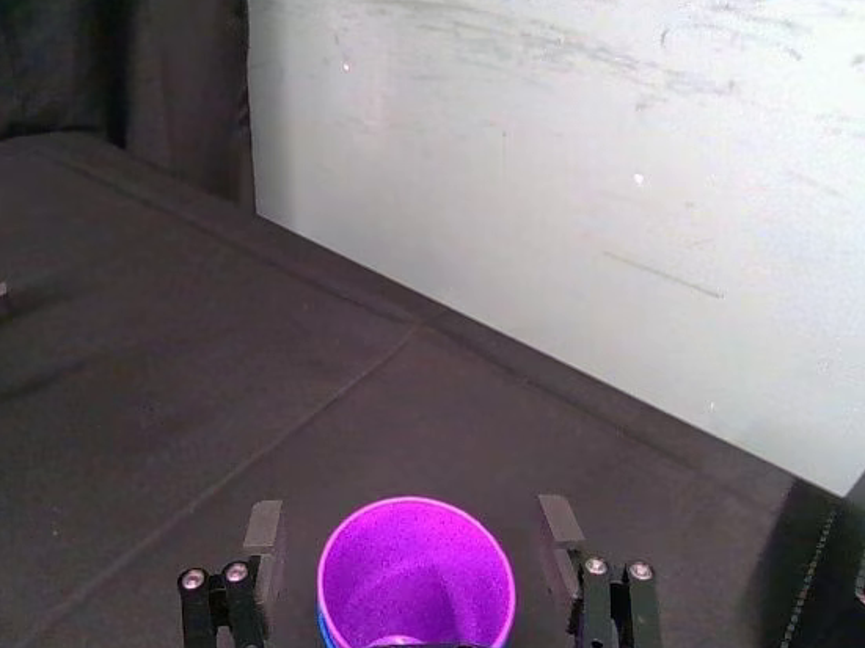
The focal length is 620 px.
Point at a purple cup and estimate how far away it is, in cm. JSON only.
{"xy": [415, 571], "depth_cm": 25.4}
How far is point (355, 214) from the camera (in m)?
0.899
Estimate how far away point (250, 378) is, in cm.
41.1
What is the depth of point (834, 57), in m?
0.461
